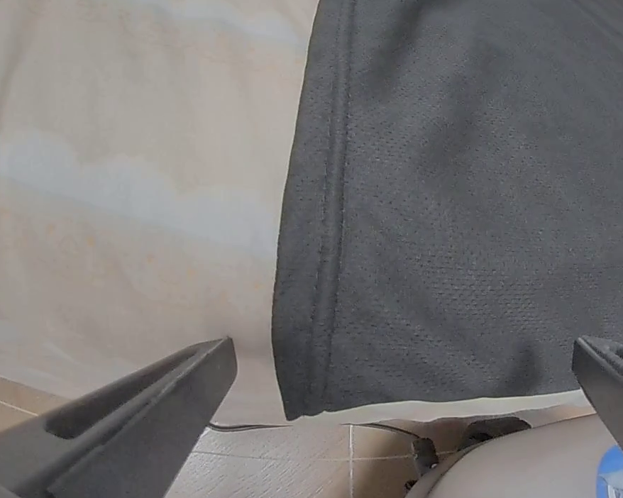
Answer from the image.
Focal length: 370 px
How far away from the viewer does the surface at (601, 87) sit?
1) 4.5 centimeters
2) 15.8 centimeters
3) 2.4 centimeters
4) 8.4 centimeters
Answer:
2
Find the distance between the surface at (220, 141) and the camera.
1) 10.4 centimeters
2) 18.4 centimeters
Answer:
1
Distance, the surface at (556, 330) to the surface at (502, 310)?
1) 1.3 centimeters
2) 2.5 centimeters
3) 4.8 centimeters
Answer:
2
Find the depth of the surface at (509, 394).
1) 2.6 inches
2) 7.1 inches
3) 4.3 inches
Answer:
3
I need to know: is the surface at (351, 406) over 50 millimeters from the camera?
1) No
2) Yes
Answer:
2
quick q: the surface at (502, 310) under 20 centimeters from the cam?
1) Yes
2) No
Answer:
1
